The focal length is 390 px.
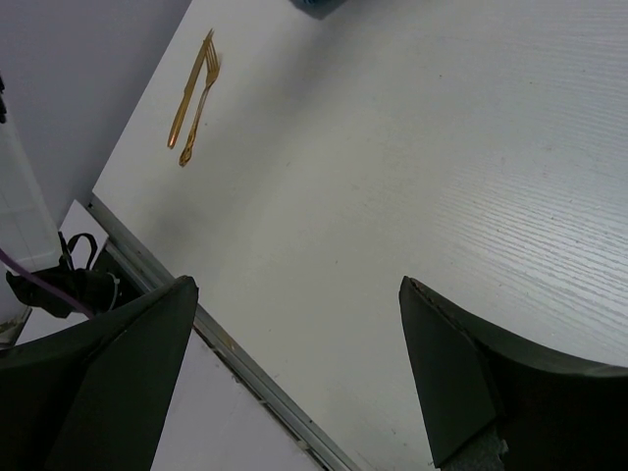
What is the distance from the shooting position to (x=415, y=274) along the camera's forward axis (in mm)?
331

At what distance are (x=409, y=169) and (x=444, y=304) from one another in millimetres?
269

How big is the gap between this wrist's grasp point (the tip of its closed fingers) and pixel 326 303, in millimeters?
229

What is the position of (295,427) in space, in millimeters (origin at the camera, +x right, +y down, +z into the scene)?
(-17, 173, 355)

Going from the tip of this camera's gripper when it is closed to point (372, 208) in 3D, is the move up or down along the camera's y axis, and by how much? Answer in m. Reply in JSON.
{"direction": "up", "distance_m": 0.048}

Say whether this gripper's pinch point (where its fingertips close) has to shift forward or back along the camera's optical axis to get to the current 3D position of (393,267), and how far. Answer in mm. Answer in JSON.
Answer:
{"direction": "forward", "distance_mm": 194}

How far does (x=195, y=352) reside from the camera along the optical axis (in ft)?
1.47

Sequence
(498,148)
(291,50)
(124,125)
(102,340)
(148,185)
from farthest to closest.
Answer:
(124,125) > (148,185) > (291,50) > (498,148) > (102,340)

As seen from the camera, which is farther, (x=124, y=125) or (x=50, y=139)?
(x=124, y=125)

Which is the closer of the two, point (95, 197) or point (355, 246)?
point (355, 246)

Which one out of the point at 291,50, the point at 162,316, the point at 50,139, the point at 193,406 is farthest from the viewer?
the point at 50,139

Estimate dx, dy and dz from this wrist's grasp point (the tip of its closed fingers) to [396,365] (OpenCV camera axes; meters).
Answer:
(0.075, 0.087, 0.169)

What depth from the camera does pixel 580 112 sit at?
0.952ft

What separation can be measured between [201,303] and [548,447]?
454 millimetres

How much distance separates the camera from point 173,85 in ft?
2.21

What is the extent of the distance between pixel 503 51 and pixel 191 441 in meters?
0.50

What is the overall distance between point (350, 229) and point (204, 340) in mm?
223

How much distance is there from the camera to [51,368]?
2.62 inches

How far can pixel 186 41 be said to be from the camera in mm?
687

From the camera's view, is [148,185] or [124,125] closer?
[148,185]

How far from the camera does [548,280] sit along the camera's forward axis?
273 millimetres

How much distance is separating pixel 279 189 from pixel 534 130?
0.866ft

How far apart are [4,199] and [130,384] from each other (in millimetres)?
411

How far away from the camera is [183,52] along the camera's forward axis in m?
0.68

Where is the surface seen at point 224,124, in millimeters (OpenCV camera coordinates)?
(-130, -169, 551)

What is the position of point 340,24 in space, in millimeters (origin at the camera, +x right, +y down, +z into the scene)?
(31, -267, 469)

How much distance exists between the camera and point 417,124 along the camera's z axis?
0.37 m
